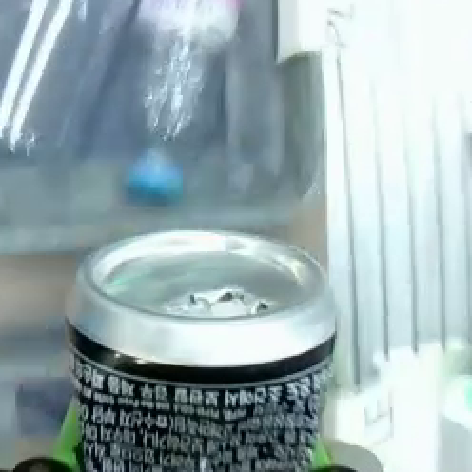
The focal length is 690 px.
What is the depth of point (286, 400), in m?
0.103
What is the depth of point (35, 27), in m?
0.402
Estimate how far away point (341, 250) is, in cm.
57.8
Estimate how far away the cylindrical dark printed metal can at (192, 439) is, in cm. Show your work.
Physical span ≈ 3.9 cm
Endpoints: (80, 439), (320, 439)
Apparent span = 320 − 80 = 240 px
Distance from the camera = focal length × physical span ÷ apparent span = 690 × 3.9 ÷ 240 = 11.2 cm
